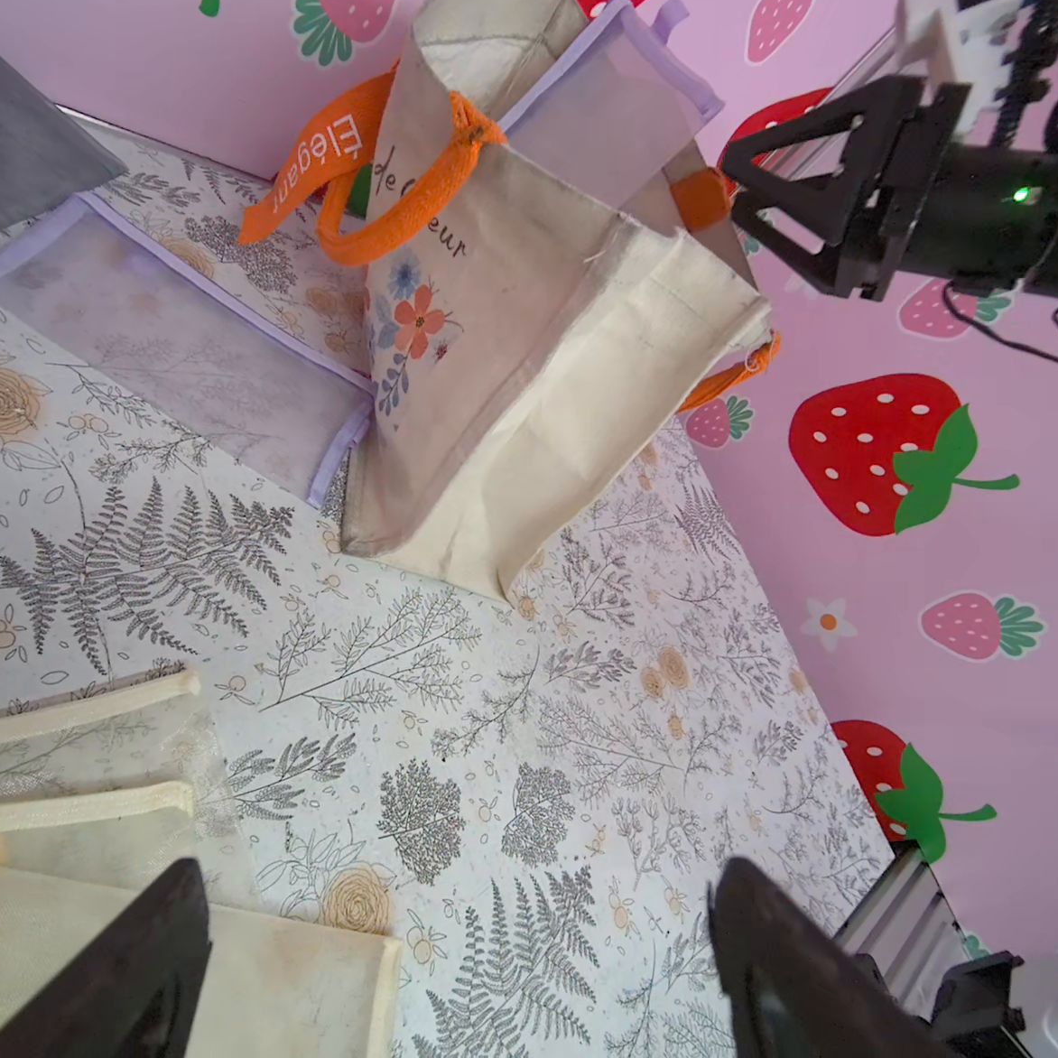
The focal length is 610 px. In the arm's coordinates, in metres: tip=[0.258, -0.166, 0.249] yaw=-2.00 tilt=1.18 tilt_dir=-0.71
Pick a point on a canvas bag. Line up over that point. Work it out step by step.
Canvas bag: at (554, 315)
Where the gripper would land: (162, 961)
Error right in the picture ≈ 0.077 m
Error up in the picture ≈ 0.242 m
Picture right, in the arm's axes = (cos(yaw), sin(yaw)) = (cos(-2.00), sin(-2.00)) = (-0.416, -0.909)
Picture up, in the arm's axes = (-sin(yaw), cos(yaw)) = (0.909, -0.416)
Move = error right × picture right + error up × picture up = 0.077 × (-0.416, -0.909) + 0.242 × (0.909, -0.416) = (0.188, -0.171) m
New position = tip + move = (0.258, -0.166) + (0.188, -0.171) = (0.446, -0.337) m
Length of the move = √(0.188² + (-0.171)²) = 0.254 m
Lined up to begin with (within 0.02 m)? 0.254 ≥ 0.02, so no
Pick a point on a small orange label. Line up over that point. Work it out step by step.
Small orange label: at (338, 142)
Where the gripper would land: (162, 961)
Error right in the picture ≈ -0.031 m (as if seen from straight overhead; perspective puts the point's pixel right of the landing spot)
Error up in the picture ≈ 0.402 m
Picture right, in the arm's axes = (cos(yaw), sin(yaw)) = (cos(-2.00), sin(-2.00)) = (-0.416, -0.909)
Picture up, in the arm's axes = (-sin(yaw), cos(yaw)) = (0.909, -0.416)
Move = error right × picture right + error up × picture up = -0.031 × (-0.416, -0.909) + 0.402 × (0.909, -0.416) = (0.378, -0.139) m
New position = tip + move = (0.258, -0.166) + (0.378, -0.139) = (0.636, -0.305) m
Length of the move = √(0.378² + (-0.139)²) = 0.403 m
Lined up to begin with (within 0.02 m)? 0.403 ≥ 0.02, so no
